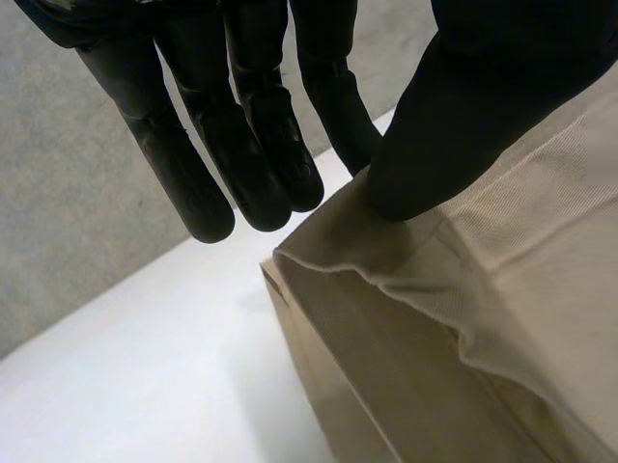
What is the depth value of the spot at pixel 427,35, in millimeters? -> 822 mm
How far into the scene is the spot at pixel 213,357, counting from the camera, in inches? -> 17.2 in
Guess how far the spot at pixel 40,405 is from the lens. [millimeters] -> 489 mm
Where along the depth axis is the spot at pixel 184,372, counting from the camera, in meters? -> 0.433 m
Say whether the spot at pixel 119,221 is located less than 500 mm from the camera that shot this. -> no
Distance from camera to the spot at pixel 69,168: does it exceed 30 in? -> no
